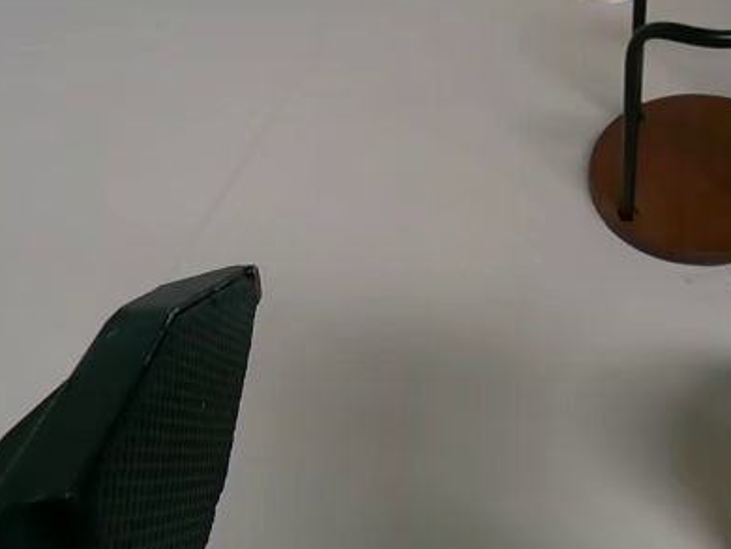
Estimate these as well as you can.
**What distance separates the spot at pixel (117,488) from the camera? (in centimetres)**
6.6

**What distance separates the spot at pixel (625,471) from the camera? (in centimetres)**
27.8

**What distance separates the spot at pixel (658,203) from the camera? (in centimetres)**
33.1

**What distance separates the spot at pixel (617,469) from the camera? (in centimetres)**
27.9

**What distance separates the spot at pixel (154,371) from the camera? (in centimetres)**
7.3

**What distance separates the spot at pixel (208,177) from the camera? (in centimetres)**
42.8

